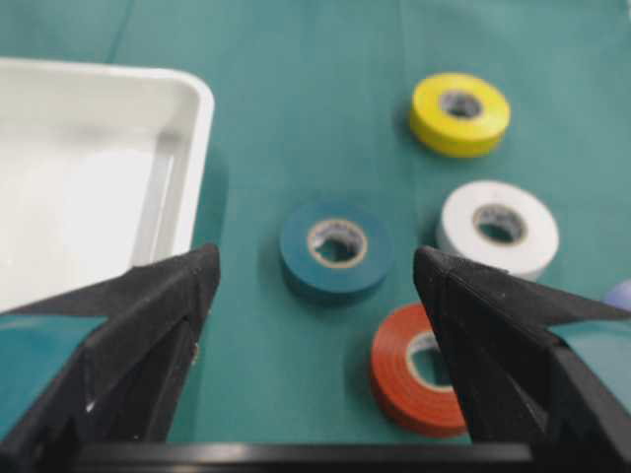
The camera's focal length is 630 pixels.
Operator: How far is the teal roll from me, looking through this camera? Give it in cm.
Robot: It's 40.1 cm away.
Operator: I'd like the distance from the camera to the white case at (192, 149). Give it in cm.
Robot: I'd say 38.3 cm.
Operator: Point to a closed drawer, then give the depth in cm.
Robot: There isn't a closed drawer in this view.
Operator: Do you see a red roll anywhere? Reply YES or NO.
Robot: YES.
